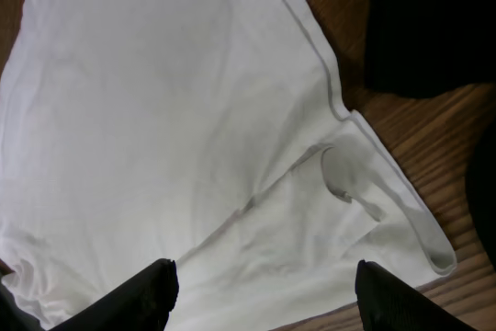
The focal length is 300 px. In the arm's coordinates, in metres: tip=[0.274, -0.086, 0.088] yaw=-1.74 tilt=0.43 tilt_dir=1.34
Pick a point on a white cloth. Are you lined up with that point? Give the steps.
White cloth: pixel (175, 142)
Spot straight below the gripper: (337, 163)
Offset right in the picture ≈ -0.124 m
Offset up in the picture ≈ -0.006 m, after correcting for the viewing angle (in raw pixels, the point is above the landing spot)
Picture right, in the arm's axes = (cos(yaw), sin(yaw)) = (cos(-1.74), sin(-1.74)) = (-0.168, -0.986)
Picture up, in the arm's axes = (-sin(yaw), cos(yaw)) = (0.986, -0.168)
Move = offset right × picture right + offset up × picture up = -0.124 × (-0.168, -0.986) + (-0.006) × (0.986, -0.168) = (0.015, 0.123) m
Target = tip + move = (0.274, -0.086) + (0.015, 0.123) = (0.289, 0.037) m
Distance to move = √(0.015² + 0.123²) = 0.124 m
Lined up (within 0.02 m)? 0.124 ≥ 0.02, so no
